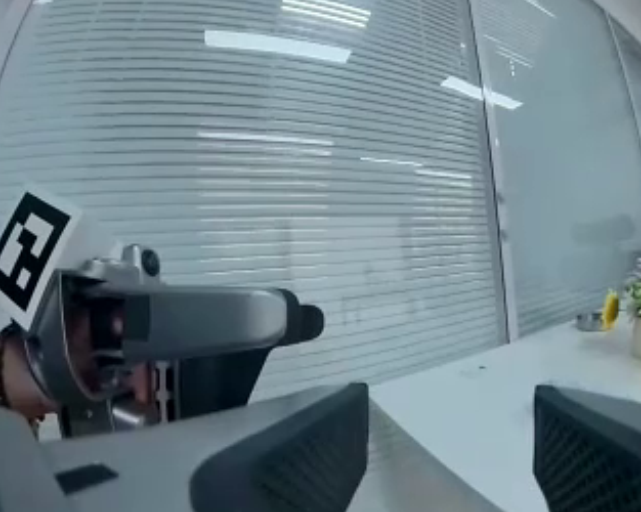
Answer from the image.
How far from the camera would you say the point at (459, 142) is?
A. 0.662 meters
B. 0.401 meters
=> A.
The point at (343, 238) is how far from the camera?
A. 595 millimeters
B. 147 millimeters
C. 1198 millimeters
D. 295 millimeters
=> A.
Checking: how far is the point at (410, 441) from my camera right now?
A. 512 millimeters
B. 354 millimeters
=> B.
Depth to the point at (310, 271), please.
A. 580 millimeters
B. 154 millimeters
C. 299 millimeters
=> A.
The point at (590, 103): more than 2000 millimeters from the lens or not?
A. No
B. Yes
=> A.
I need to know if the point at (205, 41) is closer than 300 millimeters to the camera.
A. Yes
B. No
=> B.
